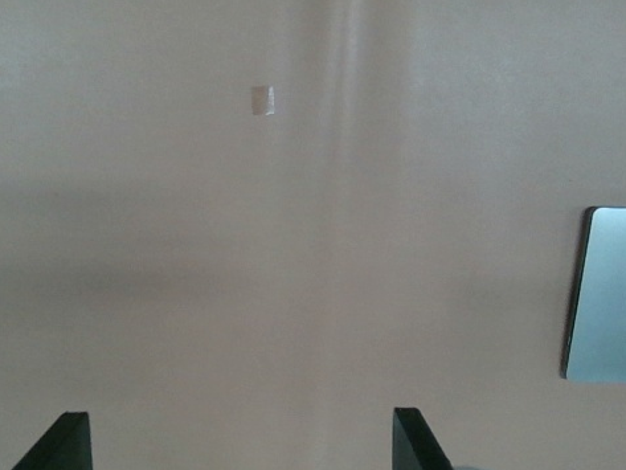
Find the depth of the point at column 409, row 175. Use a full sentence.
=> The point at column 409, row 175 sits 57.2 cm from the camera.
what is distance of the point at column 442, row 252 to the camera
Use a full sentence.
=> In camera coordinates, the point at column 442, row 252 has a depth of 59.5 cm.
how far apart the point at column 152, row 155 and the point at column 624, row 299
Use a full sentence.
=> The 3D distance between the point at column 152, row 155 and the point at column 624, row 299 comes to 56.0 cm.
